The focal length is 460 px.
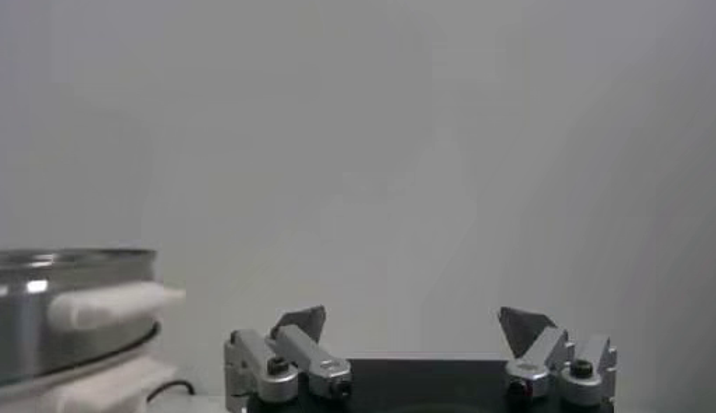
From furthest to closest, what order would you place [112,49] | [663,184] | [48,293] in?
[112,49] > [663,184] > [48,293]

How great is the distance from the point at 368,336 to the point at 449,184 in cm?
24.0

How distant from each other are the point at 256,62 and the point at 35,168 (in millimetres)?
396

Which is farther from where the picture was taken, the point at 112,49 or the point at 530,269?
the point at 112,49

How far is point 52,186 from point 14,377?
54.3 cm

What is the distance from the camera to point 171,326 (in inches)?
27.39

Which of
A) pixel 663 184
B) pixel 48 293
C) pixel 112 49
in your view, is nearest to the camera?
pixel 48 293

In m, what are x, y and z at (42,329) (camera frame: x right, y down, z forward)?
(-0.201, 0.079, 0.306)

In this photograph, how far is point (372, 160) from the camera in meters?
0.644

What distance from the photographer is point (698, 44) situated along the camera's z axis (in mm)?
568

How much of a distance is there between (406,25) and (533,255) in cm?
36.3

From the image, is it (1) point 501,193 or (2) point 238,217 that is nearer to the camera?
(1) point 501,193

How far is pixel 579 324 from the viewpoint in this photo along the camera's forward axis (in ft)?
1.936

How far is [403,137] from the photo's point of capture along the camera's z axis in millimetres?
637

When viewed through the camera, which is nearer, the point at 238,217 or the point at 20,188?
the point at 238,217

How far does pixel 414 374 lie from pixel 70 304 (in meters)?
0.256

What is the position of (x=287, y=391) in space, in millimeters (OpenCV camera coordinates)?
(-22, 57, 143)

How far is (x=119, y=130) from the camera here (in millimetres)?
724

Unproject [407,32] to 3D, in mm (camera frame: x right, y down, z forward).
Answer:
(71, -243, 639)

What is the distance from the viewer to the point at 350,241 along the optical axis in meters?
0.647

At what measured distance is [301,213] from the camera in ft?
2.170

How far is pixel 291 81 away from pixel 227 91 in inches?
3.89

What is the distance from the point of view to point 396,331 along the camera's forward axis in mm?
633
